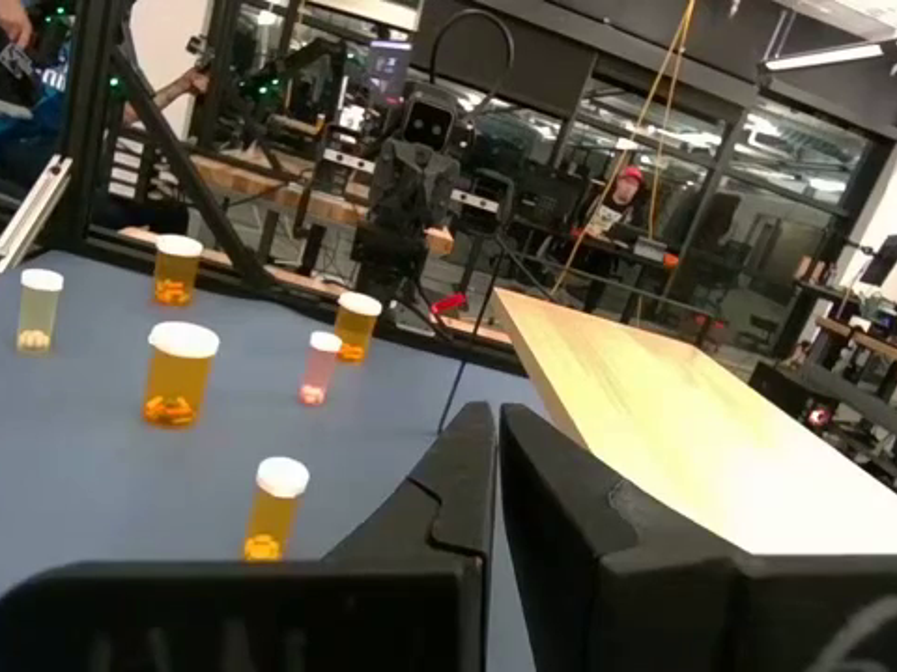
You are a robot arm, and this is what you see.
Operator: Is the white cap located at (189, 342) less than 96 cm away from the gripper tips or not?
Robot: yes
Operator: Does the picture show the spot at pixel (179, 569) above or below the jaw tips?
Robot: below
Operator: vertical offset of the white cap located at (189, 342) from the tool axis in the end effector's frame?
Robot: down: 10.9 cm
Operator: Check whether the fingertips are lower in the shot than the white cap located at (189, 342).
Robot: yes
